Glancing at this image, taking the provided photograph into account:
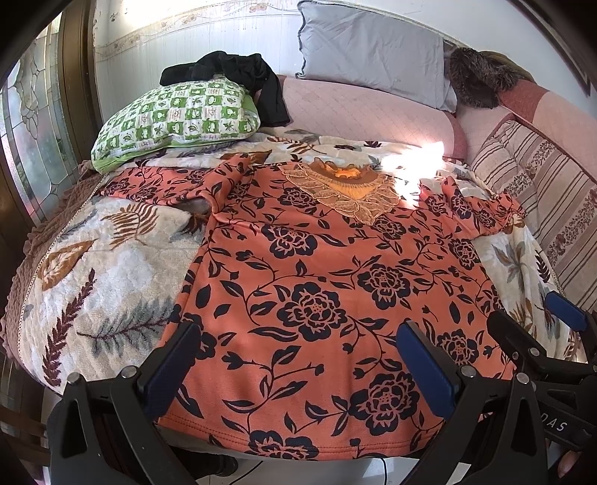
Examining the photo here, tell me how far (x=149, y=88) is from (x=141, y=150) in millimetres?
621

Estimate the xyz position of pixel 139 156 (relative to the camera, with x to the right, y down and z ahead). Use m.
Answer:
(-0.452, -0.288, 0.493)

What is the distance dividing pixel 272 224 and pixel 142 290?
0.729 feet

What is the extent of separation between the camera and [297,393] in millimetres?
198

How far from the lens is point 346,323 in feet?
0.817

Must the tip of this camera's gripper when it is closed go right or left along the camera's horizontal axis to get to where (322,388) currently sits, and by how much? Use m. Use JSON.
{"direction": "right", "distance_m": 0.025}

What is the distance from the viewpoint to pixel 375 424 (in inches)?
7.08

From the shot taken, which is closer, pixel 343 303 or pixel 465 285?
pixel 343 303

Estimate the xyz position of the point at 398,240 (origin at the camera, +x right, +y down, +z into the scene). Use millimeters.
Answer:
(162, -26, 345)

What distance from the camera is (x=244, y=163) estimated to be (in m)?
0.428

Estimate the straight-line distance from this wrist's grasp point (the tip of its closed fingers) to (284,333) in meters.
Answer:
0.117

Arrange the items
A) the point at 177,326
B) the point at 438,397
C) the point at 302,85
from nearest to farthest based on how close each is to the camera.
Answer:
the point at 438,397, the point at 177,326, the point at 302,85

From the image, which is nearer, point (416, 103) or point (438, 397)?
point (438, 397)

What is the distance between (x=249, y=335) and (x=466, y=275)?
0.349m

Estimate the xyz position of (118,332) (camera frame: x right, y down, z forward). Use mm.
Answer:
(-223, 94, 209)

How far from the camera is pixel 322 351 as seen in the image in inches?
8.89

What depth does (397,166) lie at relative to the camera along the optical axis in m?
0.588

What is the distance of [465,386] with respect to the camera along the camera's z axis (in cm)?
5.4

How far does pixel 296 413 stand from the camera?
186 millimetres

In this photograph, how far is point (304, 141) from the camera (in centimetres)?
63.1

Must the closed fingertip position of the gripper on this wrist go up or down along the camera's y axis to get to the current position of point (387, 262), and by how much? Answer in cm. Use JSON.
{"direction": "up", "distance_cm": 2.7}

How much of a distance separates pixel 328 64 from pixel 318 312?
0.810 metres

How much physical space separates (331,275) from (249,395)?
17.5cm

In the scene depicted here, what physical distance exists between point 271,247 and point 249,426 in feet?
0.765

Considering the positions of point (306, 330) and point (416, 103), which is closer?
point (306, 330)

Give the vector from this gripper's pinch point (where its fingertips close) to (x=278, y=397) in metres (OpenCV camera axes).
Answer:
(-0.019, 0.103, 0.063)

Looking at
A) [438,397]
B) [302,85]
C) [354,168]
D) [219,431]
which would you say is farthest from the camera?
[302,85]
